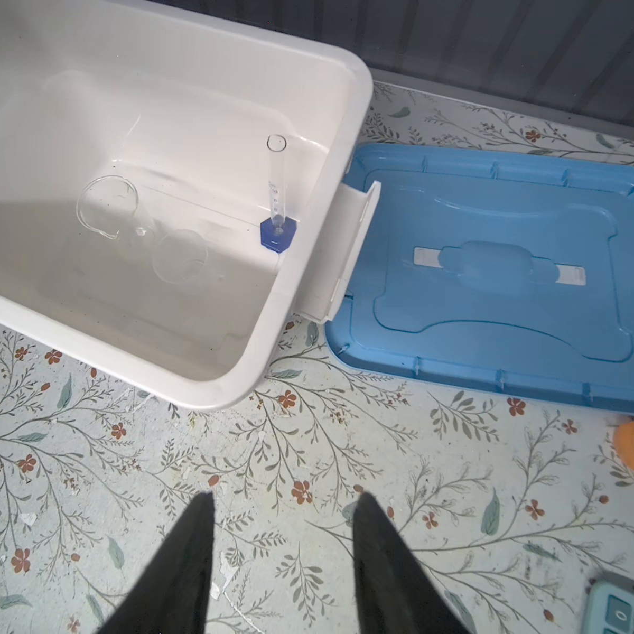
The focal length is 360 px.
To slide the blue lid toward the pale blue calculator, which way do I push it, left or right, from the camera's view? right
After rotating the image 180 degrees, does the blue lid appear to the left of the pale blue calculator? no
